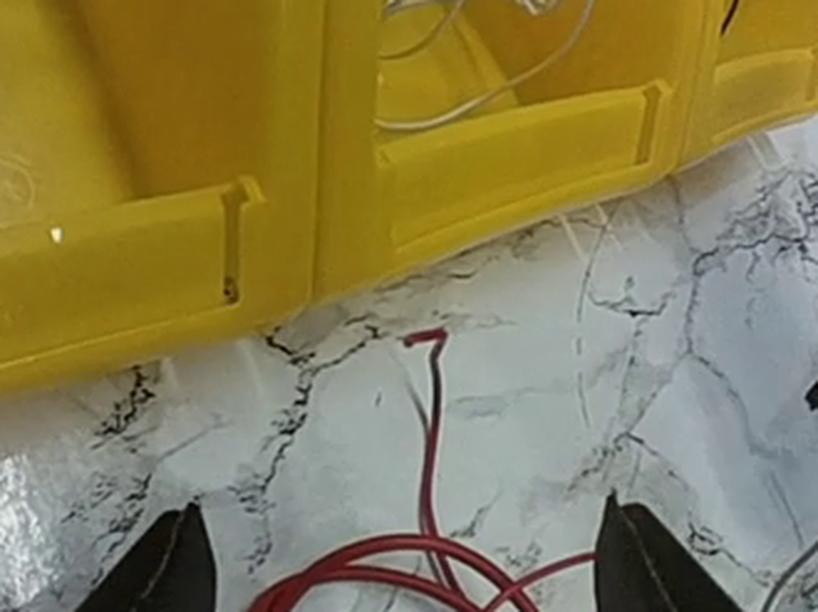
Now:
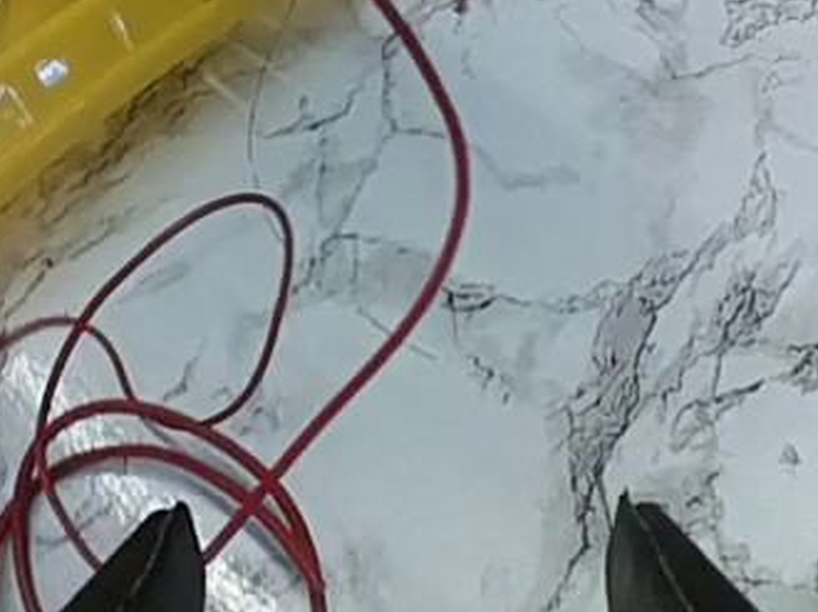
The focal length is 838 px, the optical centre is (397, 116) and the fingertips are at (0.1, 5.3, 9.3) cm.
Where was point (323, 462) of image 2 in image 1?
out of view
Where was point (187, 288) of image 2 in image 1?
[496, 427]
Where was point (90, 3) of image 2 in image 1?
[565, 112]
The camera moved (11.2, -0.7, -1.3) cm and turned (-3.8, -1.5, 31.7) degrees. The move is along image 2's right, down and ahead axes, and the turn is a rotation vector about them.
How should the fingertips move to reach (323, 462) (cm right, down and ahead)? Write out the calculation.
In image 1: out of view, so can't triangulate
Depth by eye ≈ 17.6 cm
Right of the camera ≈ -1.6 cm
Down from the camera ≈ 7.7 cm
Offset = (right, down, depth) − fingertips = (-1.6, 7.7, 17.6) − (0.1, 5.3, 9.3) = (-1.7, 2.4, 8.3) cm
Between the fingers? no
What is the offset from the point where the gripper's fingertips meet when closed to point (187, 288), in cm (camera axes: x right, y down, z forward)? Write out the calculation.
In image 1: (496, 427)
Lens distortion: large, but it mostly cancels out here
Without the rotation = (496, 427) rotated by (3.8, 1.5, -31.7) degrees = (647, 267)
Shift in x = 647 − 187 = 460 px
Pixels from centre = 647 − 397 = 250 px
Depth = (focal length × move right − pixels from centre × move ahead) ÷ shift = (838 × 11.2 − 250 × (-1.3)) ÷ 460 = (9385.6 − (-325)) ÷ 460 = 9710.6 ÷ 460 = 21.1 cm
Right of the camera ≈ -5.5 cm
Down from the camera ≈ 4.5 cm
Offset = (right, down, depth) − fingertips = (-5.5, 4.5, 21.1) − (0.1, 5.3, 9.3) = (-5.6, -0.8, 11.8) cm
Between the fingers? no
